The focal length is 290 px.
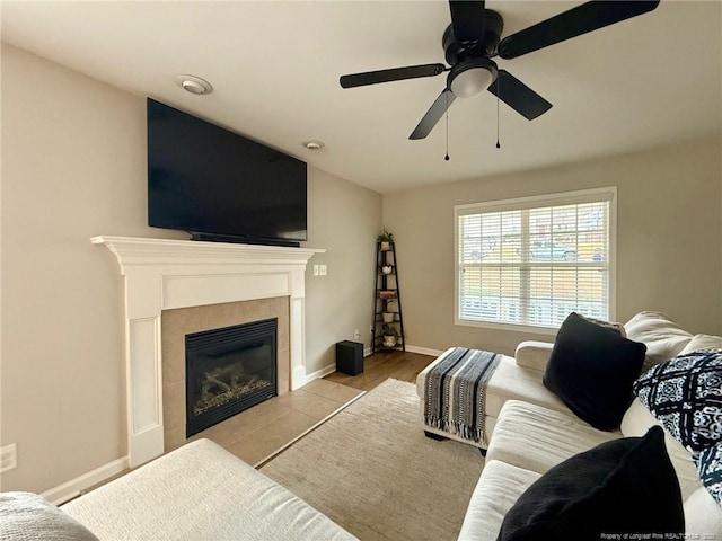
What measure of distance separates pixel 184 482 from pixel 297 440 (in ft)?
3.96

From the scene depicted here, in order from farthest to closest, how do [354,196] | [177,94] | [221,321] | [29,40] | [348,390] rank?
[354,196] → [348,390] → [221,321] → [177,94] → [29,40]

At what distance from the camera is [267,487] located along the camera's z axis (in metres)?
1.07

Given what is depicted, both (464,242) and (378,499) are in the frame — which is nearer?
(378,499)

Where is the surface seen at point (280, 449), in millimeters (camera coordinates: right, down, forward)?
(-568, 1259, 2070)

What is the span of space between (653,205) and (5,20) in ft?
15.7

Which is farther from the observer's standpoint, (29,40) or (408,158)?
(408,158)

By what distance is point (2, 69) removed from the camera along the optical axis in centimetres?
148

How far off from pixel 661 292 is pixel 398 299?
283 cm

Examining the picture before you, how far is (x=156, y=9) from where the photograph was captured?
1290 mm

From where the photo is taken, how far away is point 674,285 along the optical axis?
2.81 meters

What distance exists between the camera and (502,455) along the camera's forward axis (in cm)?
130

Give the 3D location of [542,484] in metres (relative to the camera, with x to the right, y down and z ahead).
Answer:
(0.45, 0.54, 0.74)

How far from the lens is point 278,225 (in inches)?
110

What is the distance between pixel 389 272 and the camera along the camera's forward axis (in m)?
4.37

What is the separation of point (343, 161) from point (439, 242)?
1.78 meters

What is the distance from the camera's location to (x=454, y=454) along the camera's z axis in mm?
1981

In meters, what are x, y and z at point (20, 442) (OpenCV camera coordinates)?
(-1.78, 0.90, 1.54)

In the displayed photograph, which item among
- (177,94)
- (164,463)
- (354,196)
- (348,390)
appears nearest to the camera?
(164,463)

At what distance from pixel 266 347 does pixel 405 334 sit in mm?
2241

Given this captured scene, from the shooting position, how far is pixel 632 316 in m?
3.00

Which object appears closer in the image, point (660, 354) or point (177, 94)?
point (660, 354)

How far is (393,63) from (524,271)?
114 inches
